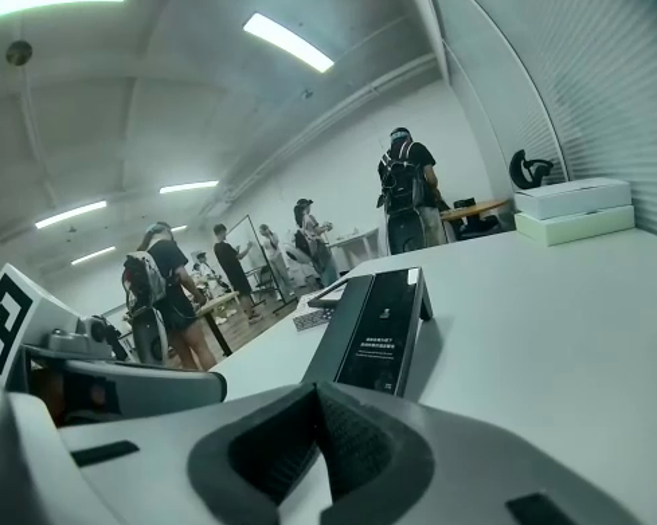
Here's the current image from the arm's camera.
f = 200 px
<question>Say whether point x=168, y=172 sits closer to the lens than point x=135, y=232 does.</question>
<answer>Yes.</answer>
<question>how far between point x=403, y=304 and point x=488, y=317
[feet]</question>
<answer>It's about 0.5 ft.</answer>
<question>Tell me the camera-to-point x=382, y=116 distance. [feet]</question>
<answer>It's roughly 9.6 ft from the lens.</answer>
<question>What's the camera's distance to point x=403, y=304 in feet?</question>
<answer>Estimated at 0.8 ft.</answer>
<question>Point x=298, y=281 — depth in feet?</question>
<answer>It's about 14.5 ft away.</answer>
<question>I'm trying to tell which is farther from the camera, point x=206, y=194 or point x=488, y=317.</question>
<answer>That would be point x=206, y=194.</answer>
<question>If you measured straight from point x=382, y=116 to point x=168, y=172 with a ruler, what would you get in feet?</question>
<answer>About 13.4 ft, straight-line.</answer>
